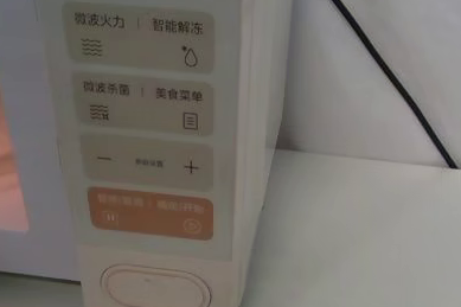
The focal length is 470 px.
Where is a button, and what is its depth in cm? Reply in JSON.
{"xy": [158, 292], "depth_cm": 24.0}
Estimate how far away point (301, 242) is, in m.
0.363
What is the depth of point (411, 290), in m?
0.322
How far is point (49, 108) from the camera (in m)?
0.194
